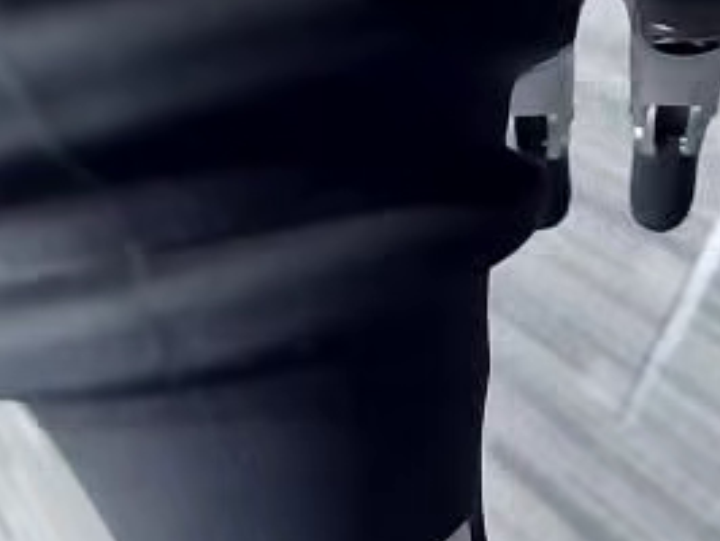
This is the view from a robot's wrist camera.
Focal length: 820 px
<question>Which is farther away in this picture, the spot at pixel x=669, y=350 or the spot at pixel x=656, y=71?</question>
<answer>The spot at pixel x=669, y=350.</answer>
<question>In terms of distance to the camera, which is greater: the spot at pixel x=553, y=290 or the spot at pixel x=139, y=469?</question>
<answer>The spot at pixel x=553, y=290.</answer>
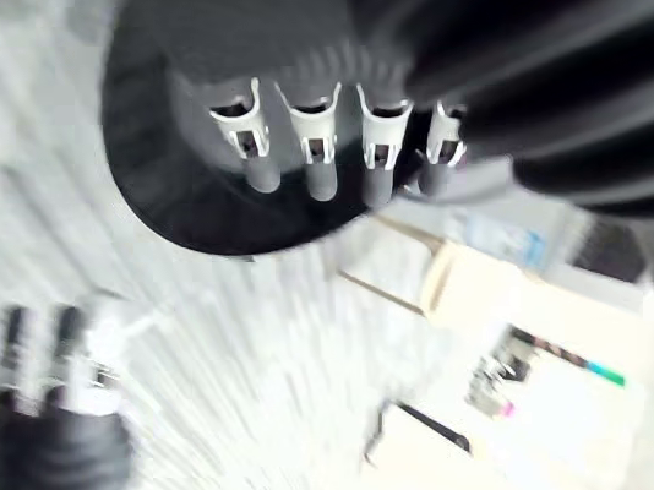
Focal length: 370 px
<question>Which is farther away in this picture, the spot at pixel x=31, y=303 or the spot at pixel x=52, y=420?</question>
<answer>The spot at pixel x=31, y=303.</answer>
<question>In terms of distance to the camera, which is greater: the spot at pixel x=85, y=341 or the spot at pixel x=278, y=72?</question>
<answer>The spot at pixel x=85, y=341.</answer>
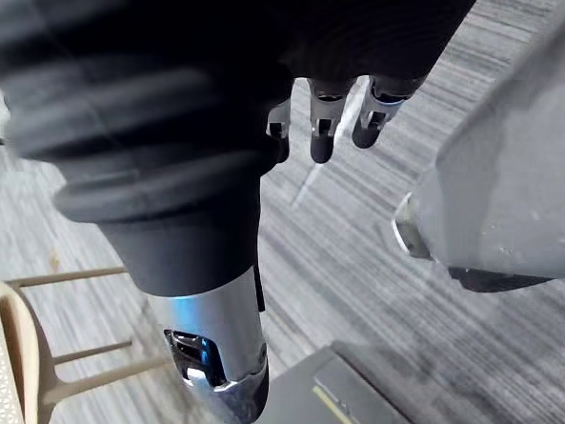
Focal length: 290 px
<question>Which is farther away in this picture, the spot at pixel x=362, y=160 or the spot at pixel x=31, y=152?</question>
<answer>The spot at pixel x=362, y=160.</answer>
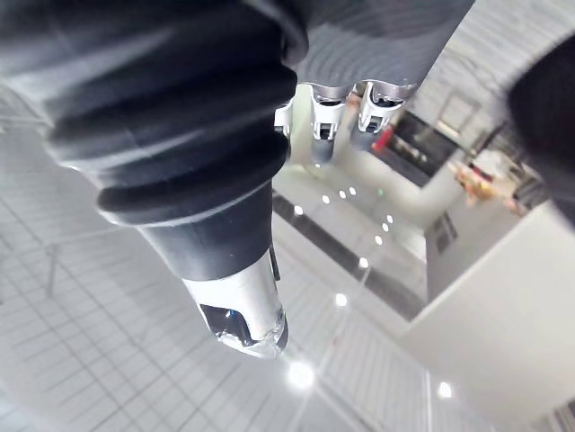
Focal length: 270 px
<question>Which is farther away in this picture, the spot at pixel x=170, y=95 or the spot at pixel x=156, y=227?</question>
<answer>The spot at pixel x=156, y=227.</answer>
